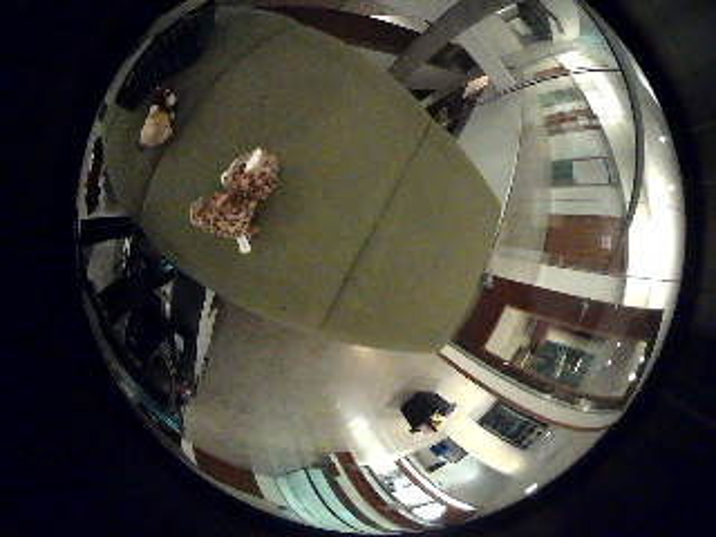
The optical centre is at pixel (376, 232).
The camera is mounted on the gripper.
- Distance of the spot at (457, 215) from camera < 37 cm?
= no
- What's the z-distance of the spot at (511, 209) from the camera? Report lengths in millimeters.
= 1638
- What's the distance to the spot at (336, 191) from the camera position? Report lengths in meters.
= 0.367
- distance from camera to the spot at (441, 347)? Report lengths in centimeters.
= 59.1
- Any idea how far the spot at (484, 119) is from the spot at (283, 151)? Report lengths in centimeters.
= 454.4
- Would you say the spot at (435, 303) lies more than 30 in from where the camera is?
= no
